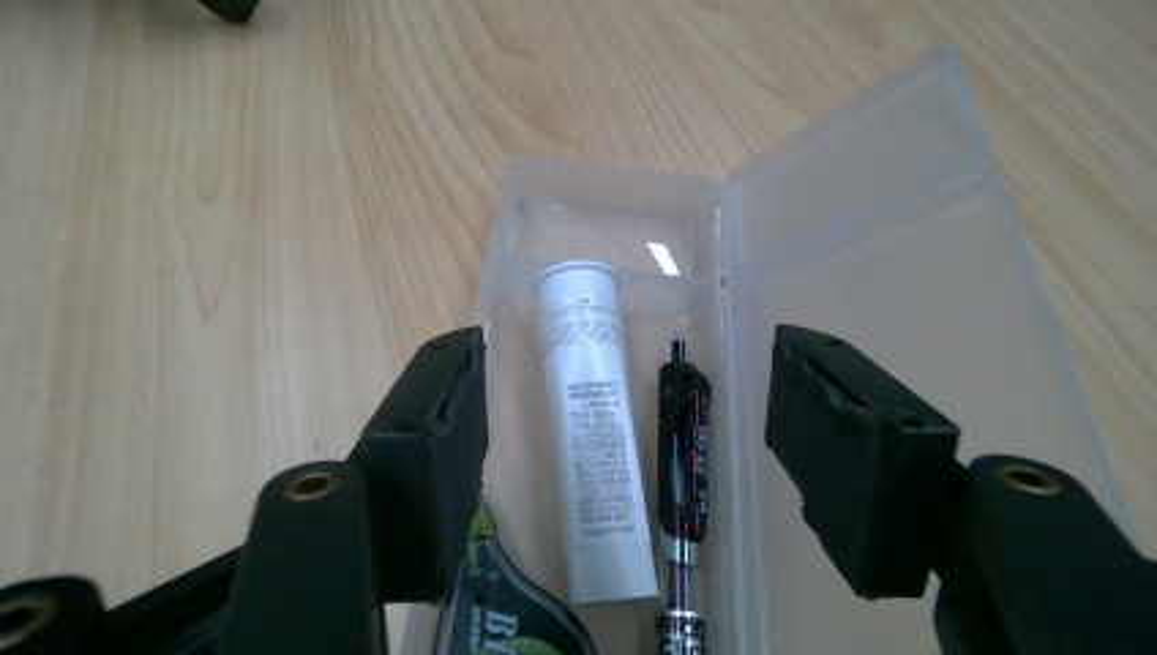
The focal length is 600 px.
Question: Length of the straight line joining the white tube @ x=577, y=287 and the black pen @ x=686, y=388?
Answer: Straight line: 4.3 cm.

Question: Do you know how wide the white tube is?
Answer: Roughly 1.9 cm.

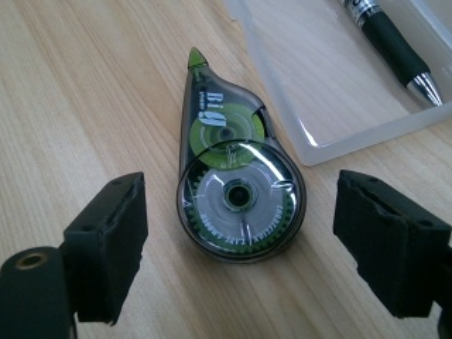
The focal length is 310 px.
Question: Length of the straight line joining the black pen @ x=410, y=68 and the plastic case @ x=346, y=108?
Answer: Straight line: 3.1 cm.

Question: Do you know how wide the green-and-grey correction tape dispenser is?
Answer: Roughly 4.4 cm.

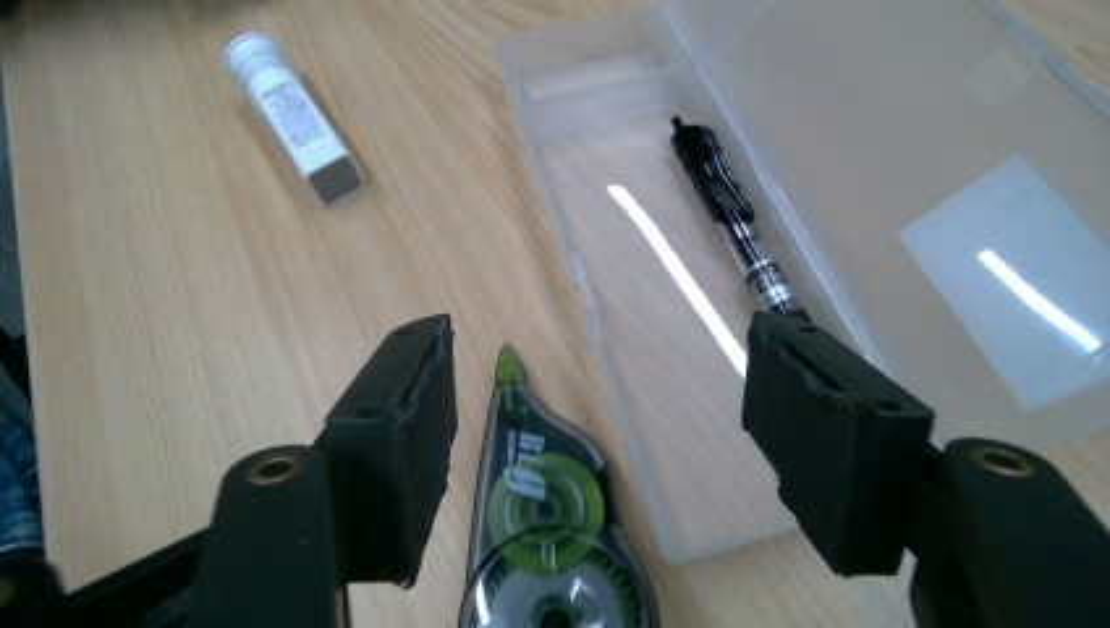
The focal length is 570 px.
Question: Length of the straight line joining the white lip-balm stick @ x=255, y=58 and the black pen @ x=695, y=145?
Answer: Straight line: 18.5 cm.

Question: Do you know how wide the white lip-balm stick is?
Answer: Roughly 1.8 cm.

